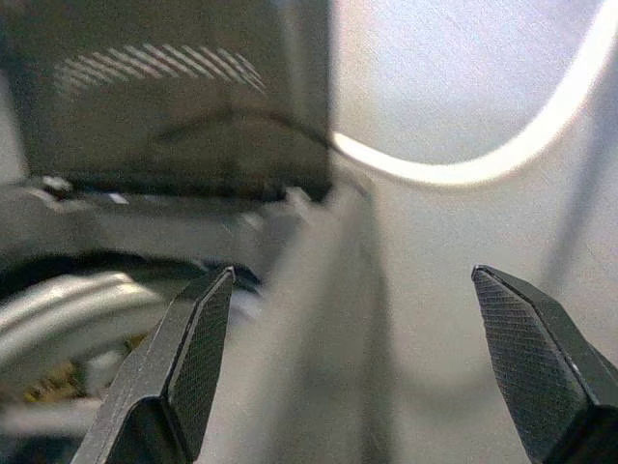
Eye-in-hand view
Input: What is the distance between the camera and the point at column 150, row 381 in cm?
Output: approx. 6.8cm
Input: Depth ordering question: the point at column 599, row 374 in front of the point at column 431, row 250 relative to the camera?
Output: yes
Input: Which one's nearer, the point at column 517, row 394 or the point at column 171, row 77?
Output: the point at column 517, row 394
